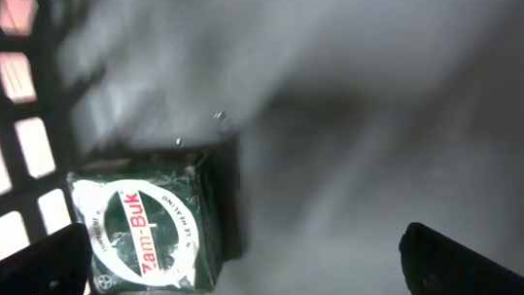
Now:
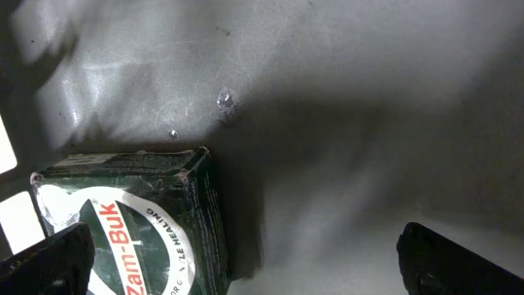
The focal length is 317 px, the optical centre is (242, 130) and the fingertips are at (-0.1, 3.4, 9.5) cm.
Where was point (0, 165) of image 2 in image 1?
[43, 167]
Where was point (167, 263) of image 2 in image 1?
[176, 241]
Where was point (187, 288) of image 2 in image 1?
[192, 260]
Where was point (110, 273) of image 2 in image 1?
[128, 253]
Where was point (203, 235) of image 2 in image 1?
[205, 217]
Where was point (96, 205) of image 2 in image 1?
[122, 195]
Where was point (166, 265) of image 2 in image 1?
[175, 242]
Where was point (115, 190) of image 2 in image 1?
[138, 182]
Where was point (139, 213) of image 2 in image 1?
[156, 200]
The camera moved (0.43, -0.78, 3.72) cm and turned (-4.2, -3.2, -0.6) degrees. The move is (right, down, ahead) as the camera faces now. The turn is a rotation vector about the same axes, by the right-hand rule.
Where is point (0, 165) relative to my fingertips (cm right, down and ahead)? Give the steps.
In image 1: (43, 167)
Lens distortion: small
Corrected for the turn = (43, 167) rotated by (4.2, 3.2, 0.6) degrees = (68, 141)
Disparity in x = 68 - 0 = 68 px
Pixels from centre = 68 - 242 = -174 px
Depth = (focal length · move right - pixels from centre · move ahead) / disparity = (317 · 0.43 - (-174) · 3.72) / 68 = (136.31 - (-647.28)) / 68 = 783.59 / 68 = 11.5 cm
Right of the camera = (x - centre x) · depth / focal length = (0 - 242) · 11.5 / 317 = -8.8 cm
Down from the camera = (y - centre y) · depth / focal length = (165 - 130) · 11.5 / 317 = 1.3 cm
Offset = (right, down, depth) - fingertips = (-8.8, 1.3, 11.5) - (-0.1, 3.4, 9.5) = (-8.7, -2.1, 2.0) cm
Between the fingers? no
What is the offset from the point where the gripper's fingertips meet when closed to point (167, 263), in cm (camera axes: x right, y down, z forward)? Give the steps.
In image 1: (176, 241)
Lens distortion: small
Corrected for the turn = (176, 241) rotated by (4.2, 3.2, 0.6) degrees = (195, 214)
Disparity in y = 214 - 263 = -49 px
Pixels from centre = 214 - 130 = 84 px
Depth = (focal length · move down - pixels from centre · move ahead) / disparity = (317 · (-0.78) - 84 · 3.72) / (-49) = (-247.26 - 312.48) / (-49) = -559.74 / (-49) = 11.4 cm
Right of the camera = (x - centre x) · depth / focal length = (167 - 242) · 11.4 / 317 = -2.7 cm
Down from the camera = (y - centre y) · depth / focal length = (263 - 130) · 11.4 / 317 = 4.8 cm
Offset = (right, down, depth) - fingertips = (-2.7, 4.8, 11.4) - (-0.1, 3.4, 9.5) = (-2.6, 1.4, 1.9) cm
Between the fingers? no
